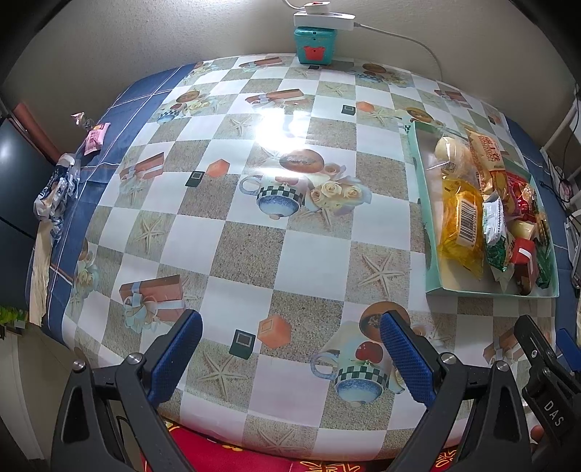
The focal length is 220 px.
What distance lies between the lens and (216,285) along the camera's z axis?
0.208 m

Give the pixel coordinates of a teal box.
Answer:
(315, 45)

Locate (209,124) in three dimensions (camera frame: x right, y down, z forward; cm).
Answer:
(-12.3, -19.3, 29.0)

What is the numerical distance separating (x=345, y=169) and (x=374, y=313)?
0.164m

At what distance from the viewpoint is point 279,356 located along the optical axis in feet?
0.600

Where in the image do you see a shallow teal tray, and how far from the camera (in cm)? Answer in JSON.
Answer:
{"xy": [434, 267], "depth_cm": 17.6}

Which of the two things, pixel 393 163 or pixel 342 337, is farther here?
pixel 393 163

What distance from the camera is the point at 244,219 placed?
0.758 ft

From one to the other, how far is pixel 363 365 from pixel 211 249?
186mm

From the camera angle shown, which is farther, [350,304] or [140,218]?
[140,218]

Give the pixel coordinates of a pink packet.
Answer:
(96, 138)

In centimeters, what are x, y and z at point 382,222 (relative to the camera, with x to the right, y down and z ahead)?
(9.8, -2.8, 22.1)

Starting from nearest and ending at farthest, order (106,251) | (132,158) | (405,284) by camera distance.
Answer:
1. (405,284)
2. (106,251)
3. (132,158)

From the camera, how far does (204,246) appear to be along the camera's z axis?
223mm

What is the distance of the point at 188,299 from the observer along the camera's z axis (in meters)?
0.205

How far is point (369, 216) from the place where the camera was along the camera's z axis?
223 mm

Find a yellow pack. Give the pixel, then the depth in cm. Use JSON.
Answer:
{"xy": [459, 222], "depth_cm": 17.3}

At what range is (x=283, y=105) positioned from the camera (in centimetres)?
29.2

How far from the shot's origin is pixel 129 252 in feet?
0.741

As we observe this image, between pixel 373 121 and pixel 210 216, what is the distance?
10.32 inches

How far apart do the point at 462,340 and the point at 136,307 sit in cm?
36.1
